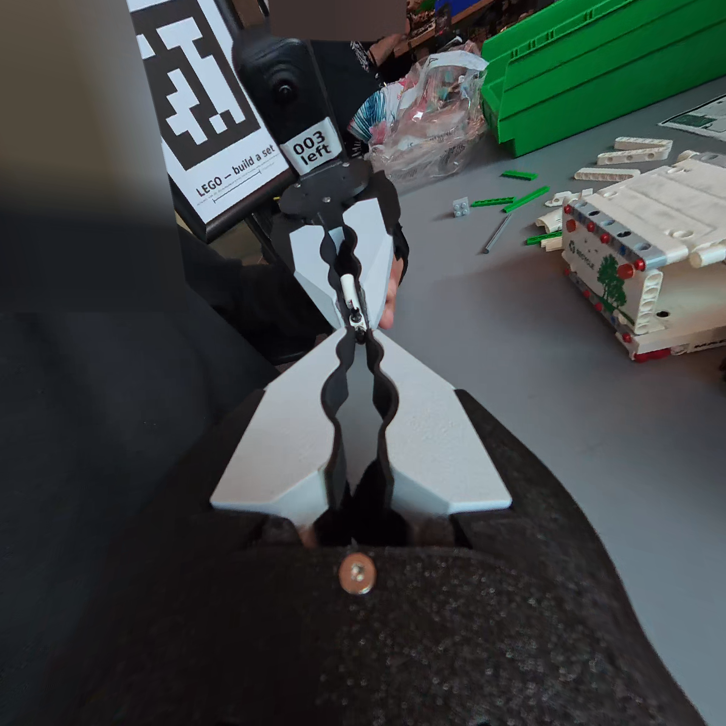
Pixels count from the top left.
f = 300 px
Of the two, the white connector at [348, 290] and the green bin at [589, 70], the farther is the green bin.
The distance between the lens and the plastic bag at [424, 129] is 46.6 centimetres.
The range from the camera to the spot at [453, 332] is 25.0 centimetres.
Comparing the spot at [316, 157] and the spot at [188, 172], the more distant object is the spot at [188, 172].
